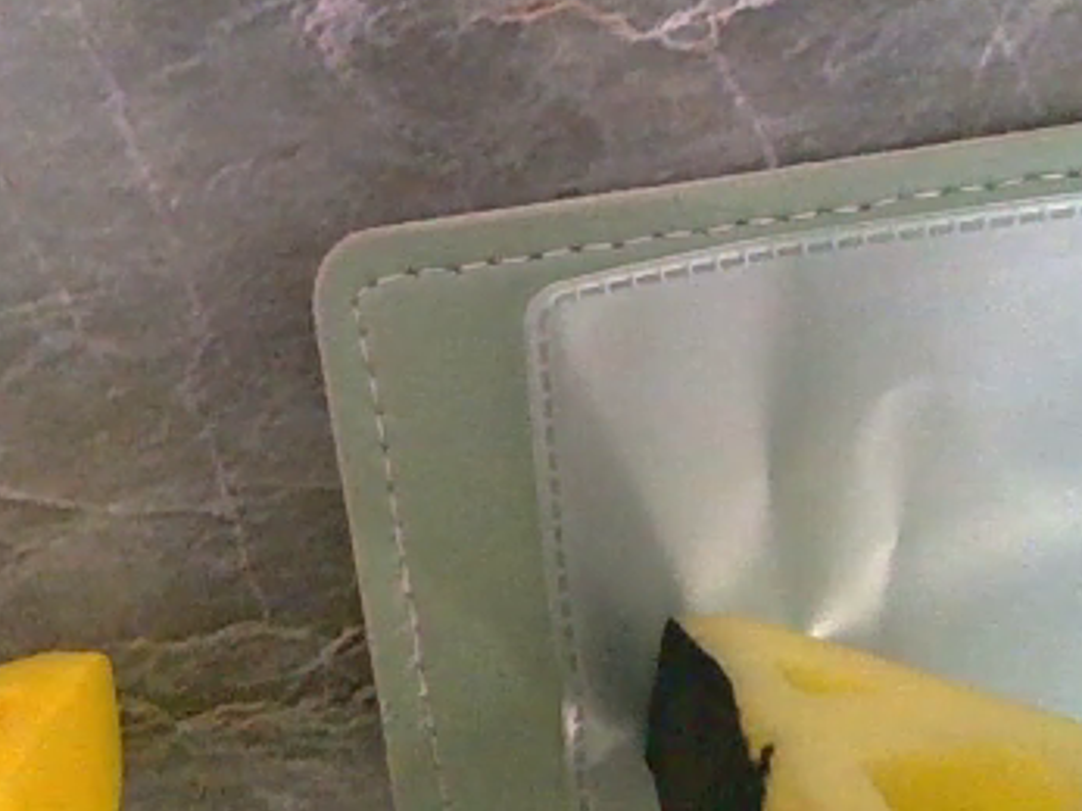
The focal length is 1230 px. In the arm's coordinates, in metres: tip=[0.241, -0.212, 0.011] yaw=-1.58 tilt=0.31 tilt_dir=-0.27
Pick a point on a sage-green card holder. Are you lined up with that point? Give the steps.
Sage-green card holder: at (463, 503)
Where the gripper would land: (384, 664)
Offset right in the image ≈ 0.006 m
Offset up in the image ≈ 0.013 m
Image right, in the arm's axes = (cos(yaw), sin(yaw)) = (cos(-1.58), sin(-1.58)) = (-0.009, -1.000)
Image up, in the arm's axes = (-sin(yaw), cos(yaw)) = (1.000, -0.009)
Move = offset right × image right + offset up × image up = 0.006 × (-0.009, -1.000) + 0.013 × (1.000, -0.009) = (0.013, -0.006) m
Goal = tip + move = (0.241, -0.212) + (0.013, -0.006) = (0.254, -0.218) m
Distance to move = √(0.013² + (-0.006)²) = 0.014 m
Lined up (within 0.02 m)? 0.014 < 0.02, so yes
